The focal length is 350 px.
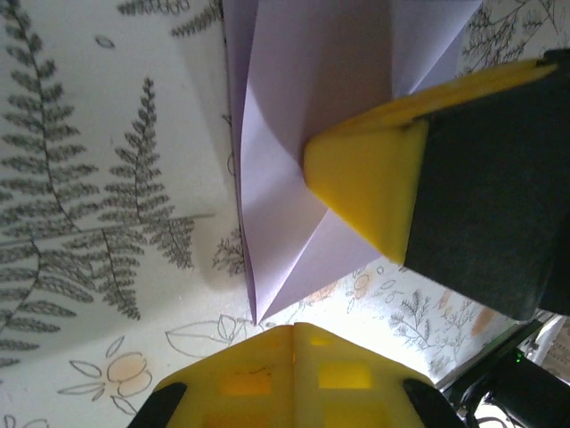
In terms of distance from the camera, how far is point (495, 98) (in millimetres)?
66

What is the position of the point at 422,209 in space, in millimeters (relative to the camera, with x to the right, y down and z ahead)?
(30, -1, 77)

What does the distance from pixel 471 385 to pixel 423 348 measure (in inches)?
5.85

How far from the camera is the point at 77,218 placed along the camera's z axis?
2.97 inches

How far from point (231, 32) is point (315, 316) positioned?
110 millimetres

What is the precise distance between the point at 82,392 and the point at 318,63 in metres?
0.11

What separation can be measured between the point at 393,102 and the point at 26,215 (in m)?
0.10

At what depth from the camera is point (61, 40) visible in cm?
6.2

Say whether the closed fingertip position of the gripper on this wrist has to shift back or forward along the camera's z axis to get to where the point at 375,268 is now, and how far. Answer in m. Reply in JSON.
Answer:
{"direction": "forward", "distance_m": 0.064}

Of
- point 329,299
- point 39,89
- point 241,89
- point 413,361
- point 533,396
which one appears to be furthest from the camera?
point 533,396

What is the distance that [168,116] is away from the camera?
0.08 metres

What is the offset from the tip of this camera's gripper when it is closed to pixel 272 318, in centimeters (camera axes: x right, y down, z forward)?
(-0.8, 0.4, 3.5)

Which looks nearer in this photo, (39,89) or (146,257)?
(39,89)

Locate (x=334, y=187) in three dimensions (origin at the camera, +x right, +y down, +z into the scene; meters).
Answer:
(0.013, -0.007, 0.095)

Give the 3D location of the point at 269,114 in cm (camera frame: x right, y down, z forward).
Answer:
(-0.5, -2.7, 9.2)

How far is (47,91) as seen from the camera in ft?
0.21

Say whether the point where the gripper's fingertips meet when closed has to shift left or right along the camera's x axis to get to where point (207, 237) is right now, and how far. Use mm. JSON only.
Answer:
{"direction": "left", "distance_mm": 24}

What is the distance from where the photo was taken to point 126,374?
0.10 metres

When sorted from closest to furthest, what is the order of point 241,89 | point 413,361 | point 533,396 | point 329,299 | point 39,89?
point 39,89 < point 241,89 < point 329,299 < point 413,361 < point 533,396

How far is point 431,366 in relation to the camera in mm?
266

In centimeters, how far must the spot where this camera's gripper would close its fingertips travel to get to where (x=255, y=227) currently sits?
3.5

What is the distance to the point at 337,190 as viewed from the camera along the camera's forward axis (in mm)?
94

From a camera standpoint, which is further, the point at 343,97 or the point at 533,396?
the point at 533,396

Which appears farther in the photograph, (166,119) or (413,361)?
(413,361)

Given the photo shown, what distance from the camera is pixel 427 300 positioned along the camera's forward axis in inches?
8.22
